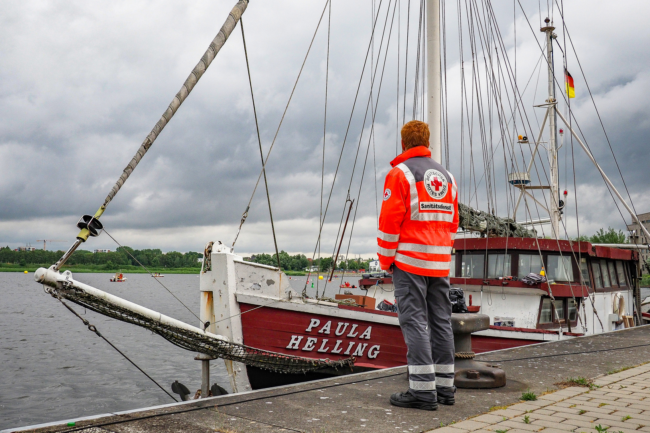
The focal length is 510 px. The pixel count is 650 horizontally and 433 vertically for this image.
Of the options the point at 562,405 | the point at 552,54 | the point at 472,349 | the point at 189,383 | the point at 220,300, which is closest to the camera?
the point at 562,405

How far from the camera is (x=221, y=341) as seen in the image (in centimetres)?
616

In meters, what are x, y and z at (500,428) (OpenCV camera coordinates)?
(1.12, 1.35, 3.26)

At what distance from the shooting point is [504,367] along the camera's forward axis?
225 inches

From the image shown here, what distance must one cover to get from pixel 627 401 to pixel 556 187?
1657 cm

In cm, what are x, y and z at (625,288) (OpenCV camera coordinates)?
(854, 206, 1452)

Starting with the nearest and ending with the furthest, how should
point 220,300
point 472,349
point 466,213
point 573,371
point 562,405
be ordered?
1. point 562,405
2. point 573,371
3. point 220,300
4. point 472,349
5. point 466,213

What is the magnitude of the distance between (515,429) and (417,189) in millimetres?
1814

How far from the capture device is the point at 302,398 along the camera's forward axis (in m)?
4.07

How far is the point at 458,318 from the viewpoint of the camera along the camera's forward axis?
193 inches

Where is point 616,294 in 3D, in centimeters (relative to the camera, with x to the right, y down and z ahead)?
(747, 201, 1309)

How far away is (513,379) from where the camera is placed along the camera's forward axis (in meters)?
5.01

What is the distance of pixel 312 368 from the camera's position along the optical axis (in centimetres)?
760

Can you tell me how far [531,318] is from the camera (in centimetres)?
1009

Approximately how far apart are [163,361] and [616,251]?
1489cm

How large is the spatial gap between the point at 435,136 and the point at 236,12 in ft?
13.7

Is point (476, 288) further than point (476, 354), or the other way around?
point (476, 288)

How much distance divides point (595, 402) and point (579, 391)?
45cm

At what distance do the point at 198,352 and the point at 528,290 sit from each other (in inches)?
263

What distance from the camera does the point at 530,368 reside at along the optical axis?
5652 mm

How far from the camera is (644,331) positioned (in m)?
10.0

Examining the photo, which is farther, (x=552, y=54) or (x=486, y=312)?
(x=552, y=54)

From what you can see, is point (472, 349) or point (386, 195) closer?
point (386, 195)
